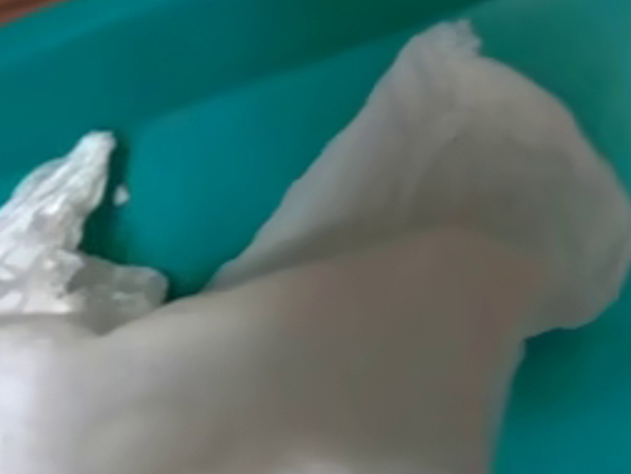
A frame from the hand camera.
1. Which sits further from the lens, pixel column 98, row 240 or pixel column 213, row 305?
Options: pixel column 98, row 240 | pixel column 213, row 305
pixel column 98, row 240
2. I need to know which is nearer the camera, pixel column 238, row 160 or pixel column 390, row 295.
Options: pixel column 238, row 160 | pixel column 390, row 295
pixel column 390, row 295
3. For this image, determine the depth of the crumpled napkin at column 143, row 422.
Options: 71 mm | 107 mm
107 mm
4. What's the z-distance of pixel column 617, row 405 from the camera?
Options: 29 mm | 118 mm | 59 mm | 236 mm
118 mm
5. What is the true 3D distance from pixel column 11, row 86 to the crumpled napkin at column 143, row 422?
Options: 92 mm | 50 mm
50 mm
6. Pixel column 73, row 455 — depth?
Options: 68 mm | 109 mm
109 mm
